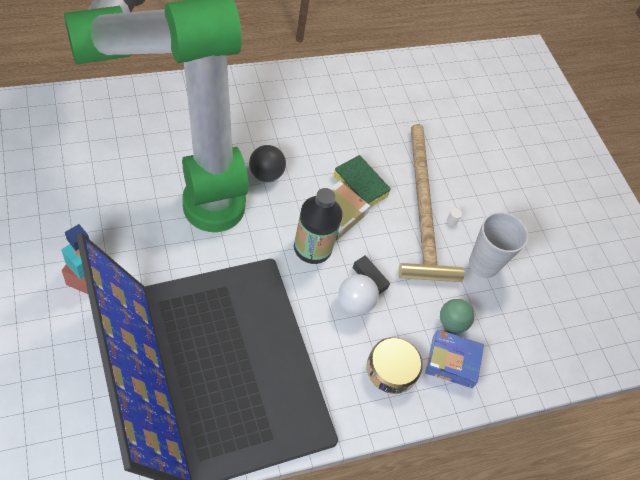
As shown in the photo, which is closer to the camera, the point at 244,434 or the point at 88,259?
the point at 88,259

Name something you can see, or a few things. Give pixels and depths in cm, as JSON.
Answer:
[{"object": "laptop", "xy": [205, 370], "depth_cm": 112.4}, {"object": "cup", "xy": [502, 237], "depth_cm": 128.2}]

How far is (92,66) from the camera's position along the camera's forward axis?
8.177 feet

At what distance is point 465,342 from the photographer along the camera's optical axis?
1.19m

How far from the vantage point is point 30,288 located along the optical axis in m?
1.17

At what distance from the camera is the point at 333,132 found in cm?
142.8

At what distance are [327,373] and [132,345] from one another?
0.31 metres

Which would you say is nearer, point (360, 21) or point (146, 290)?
point (146, 290)

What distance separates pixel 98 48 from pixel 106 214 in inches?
10.85

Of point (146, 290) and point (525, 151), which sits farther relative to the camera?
point (525, 151)

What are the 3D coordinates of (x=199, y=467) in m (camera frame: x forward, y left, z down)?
(1.046, 0.171, 0.324)

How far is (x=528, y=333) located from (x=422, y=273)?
206 mm

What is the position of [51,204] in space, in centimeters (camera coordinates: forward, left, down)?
(125.5, 45.8, -6.1)

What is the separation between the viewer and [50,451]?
1041 mm

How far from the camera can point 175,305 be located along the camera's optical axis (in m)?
1.17

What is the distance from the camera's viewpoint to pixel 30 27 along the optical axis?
2547mm

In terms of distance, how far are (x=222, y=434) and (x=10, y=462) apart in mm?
295

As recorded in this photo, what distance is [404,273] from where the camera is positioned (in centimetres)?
125.4
